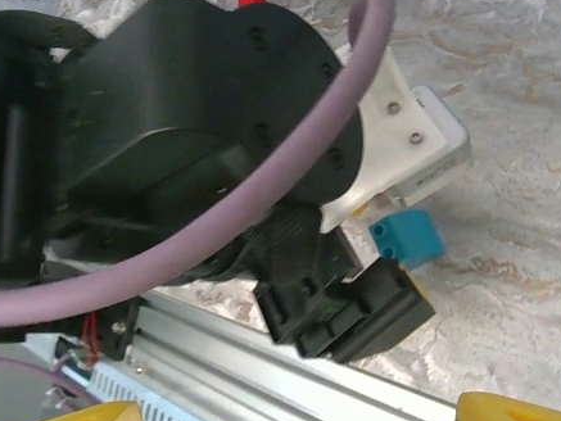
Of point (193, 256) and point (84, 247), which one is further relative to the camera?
point (84, 247)

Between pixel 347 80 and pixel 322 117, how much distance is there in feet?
0.038

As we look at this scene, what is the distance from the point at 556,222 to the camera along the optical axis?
0.280m

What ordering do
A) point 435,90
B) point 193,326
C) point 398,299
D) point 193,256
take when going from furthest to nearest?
1. point 193,326
2. point 435,90
3. point 398,299
4. point 193,256

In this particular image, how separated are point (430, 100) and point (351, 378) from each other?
0.697 ft

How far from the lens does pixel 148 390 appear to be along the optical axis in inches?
18.83

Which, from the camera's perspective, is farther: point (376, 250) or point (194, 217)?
point (376, 250)

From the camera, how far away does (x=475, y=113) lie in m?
0.322

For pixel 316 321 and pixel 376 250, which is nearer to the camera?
pixel 316 321

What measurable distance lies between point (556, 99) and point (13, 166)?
286mm

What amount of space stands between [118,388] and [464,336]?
1.193 ft

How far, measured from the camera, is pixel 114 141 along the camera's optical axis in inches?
4.69

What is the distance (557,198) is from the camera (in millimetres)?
282

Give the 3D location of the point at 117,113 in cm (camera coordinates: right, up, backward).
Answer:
(-3.9, 2.3, -12.1)

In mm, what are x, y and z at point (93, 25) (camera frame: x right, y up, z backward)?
(-251, 248, -684)

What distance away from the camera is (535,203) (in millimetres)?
289

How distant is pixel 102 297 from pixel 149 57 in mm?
55

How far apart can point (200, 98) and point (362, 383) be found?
279 mm

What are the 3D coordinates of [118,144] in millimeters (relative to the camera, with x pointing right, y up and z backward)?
(-37, 15, -117)

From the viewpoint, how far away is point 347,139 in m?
0.147

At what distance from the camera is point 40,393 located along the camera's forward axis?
1.991 feet

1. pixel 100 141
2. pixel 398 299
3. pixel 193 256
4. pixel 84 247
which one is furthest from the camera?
pixel 398 299

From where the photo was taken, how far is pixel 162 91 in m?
0.112
